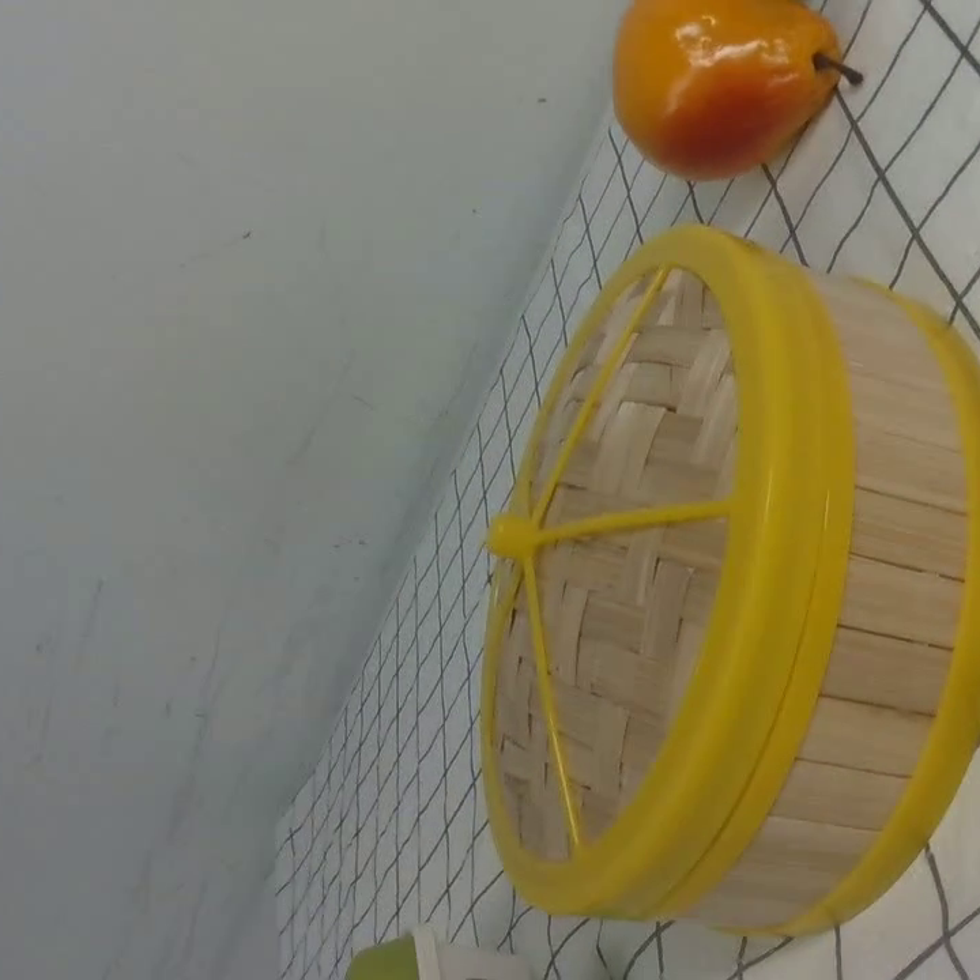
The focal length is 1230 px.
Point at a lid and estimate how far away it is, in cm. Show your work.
Position in the image: (625, 545)
Opposite edges: (528, 898), (789, 265)
Apparent size = √((789 − 528)² + (898 − 265)²) = 685 px
Physical size ≈ 21.3 cm
Distance = focal length × physical size / apparent size = 1230 × 21.3 / 685 = 38.2 cm
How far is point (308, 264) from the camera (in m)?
0.83
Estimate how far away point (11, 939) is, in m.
1.09
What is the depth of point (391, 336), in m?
0.87
